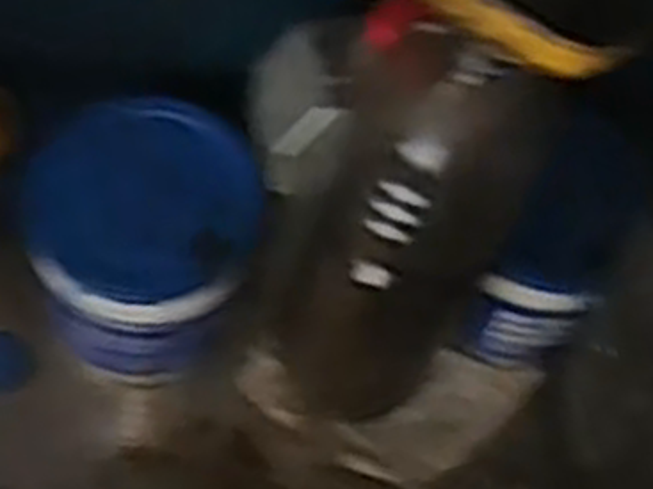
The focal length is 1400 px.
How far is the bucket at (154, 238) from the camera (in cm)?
64.9
